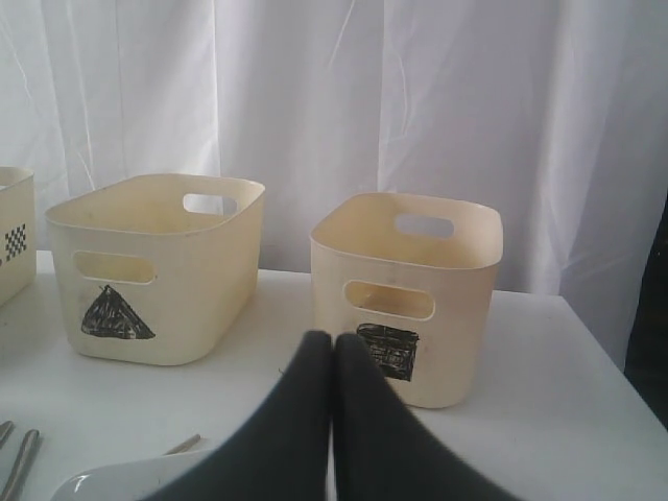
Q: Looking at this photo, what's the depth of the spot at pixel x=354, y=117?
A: 61.7 cm, roughly.
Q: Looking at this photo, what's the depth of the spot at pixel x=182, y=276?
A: 41.2 cm, roughly.
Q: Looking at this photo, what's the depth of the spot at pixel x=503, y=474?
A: 35.0 cm, roughly.
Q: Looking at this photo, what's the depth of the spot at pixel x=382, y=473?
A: 6.6 cm, roughly.
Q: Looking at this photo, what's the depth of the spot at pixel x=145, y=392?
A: 42.6 cm, roughly.
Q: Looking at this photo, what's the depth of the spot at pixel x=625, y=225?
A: 58.8 cm, roughly.
